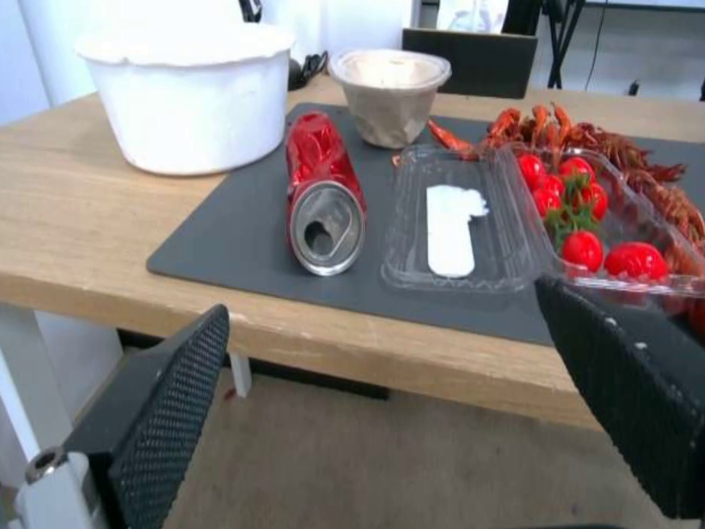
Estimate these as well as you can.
1. Estimate the camera's range to the beige paper bowl at (389,95). Give it in centimeters. Answer in a sentence.
The beige paper bowl at (389,95) is at a depth of 38.9 centimeters.
2. Is pixel (326,35) further away from the camera than the crushed red can at (323,195)?
yes
3. what is distance of pixel (665,17) to the camera
Give it in centimeters. Answer in a sentence.
Looking through the camera, pixel (665,17) is about 215.2 centimeters away.
4. What's the distance from my viewpoint to pixel (656,65)? Give it in centimeters. Answer in a sentence.
The range from the camera to pixel (656,65) is 225.6 centimeters.
5. From where this photo was taken, how far away is pixel (313,227)? Give it in centimeters. Answer in a sentence.
Pixel (313,227) has a depth from the camera of 27.1 centimeters.
6. When you look at this photo, can you tell me which of the two, pixel (579,353) or pixel (292,299), is positioned farther away from the camera that took it? Answer in a sentence.
Of pixel (579,353) and pixel (292,299), the camera is farther from pixel (292,299).
7. Camera-to-pixel (419,344) range? Give it in centimeters. Answer in a sentence.
From where the picture was taken, pixel (419,344) is about 23.0 centimeters away.
8. So how far is the beige paper bowl at (389,95) from the crushed red can at (323,195)? Give it in centimeters. Answer in a sentence.
A straight line from the beige paper bowl at (389,95) to the crushed red can at (323,195) would be 17.5 centimeters long.
